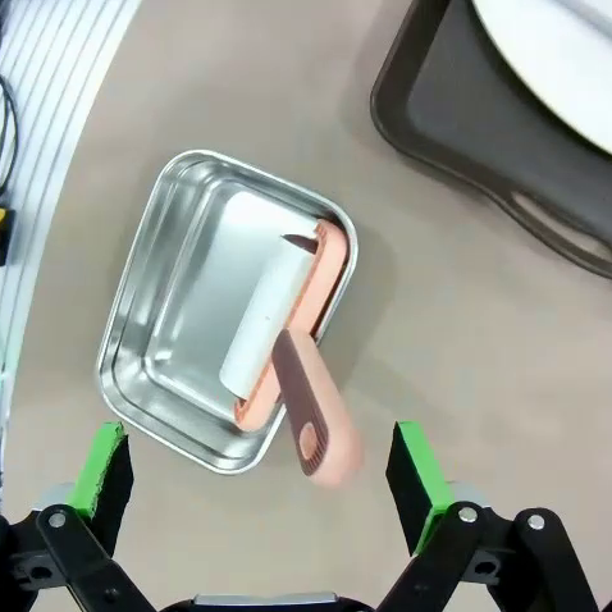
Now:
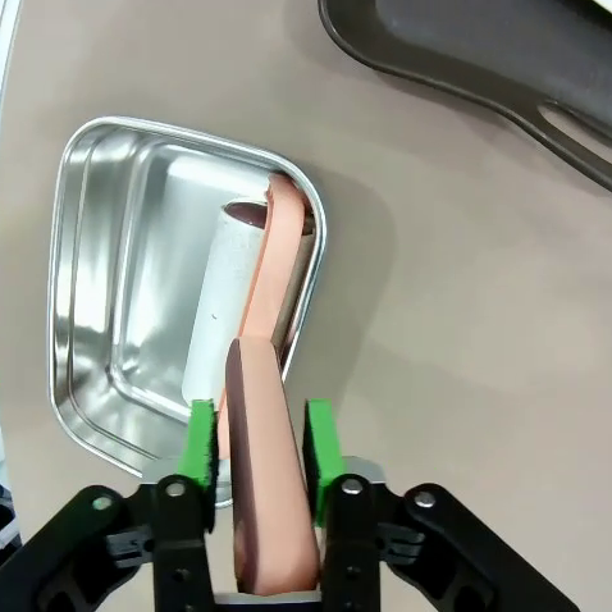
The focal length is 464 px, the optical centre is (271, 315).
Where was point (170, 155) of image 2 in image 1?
[234, 190]
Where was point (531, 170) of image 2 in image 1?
[502, 238]
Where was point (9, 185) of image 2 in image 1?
[79, 187]
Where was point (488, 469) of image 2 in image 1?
[449, 472]
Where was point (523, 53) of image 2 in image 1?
[506, 152]
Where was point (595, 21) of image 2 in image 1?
[565, 132]
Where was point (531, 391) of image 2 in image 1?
[488, 407]
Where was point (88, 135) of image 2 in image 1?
[186, 160]
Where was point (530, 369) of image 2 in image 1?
[488, 389]
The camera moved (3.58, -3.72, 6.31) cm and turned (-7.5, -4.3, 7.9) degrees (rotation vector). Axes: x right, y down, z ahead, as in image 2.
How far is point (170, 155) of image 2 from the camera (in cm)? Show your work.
Match in image 1: (234, 190)
Lens distortion: too large to triangulate
Estimated depth ≈ 23.2 cm
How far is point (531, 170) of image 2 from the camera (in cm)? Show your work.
Match in image 1: (502, 238)
Lens distortion: too large to triangulate
Estimated depth ≈ 18.4 cm
